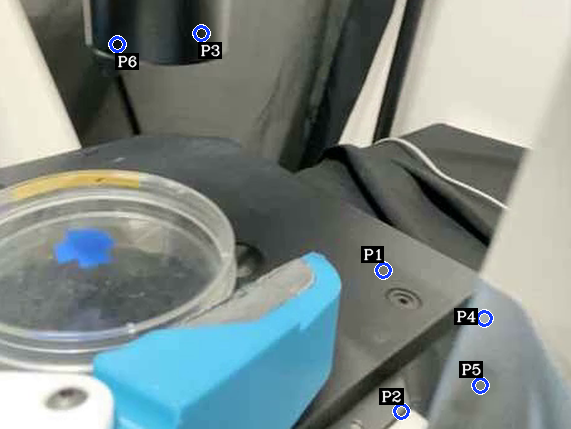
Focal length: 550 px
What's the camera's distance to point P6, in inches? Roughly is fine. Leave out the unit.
7
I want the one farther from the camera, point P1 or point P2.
point P1
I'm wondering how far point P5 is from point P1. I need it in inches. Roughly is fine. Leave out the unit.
5
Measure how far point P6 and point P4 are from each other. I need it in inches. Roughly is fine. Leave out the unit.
5
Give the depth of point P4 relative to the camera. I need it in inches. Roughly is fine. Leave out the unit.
4
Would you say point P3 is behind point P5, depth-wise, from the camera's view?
Yep.
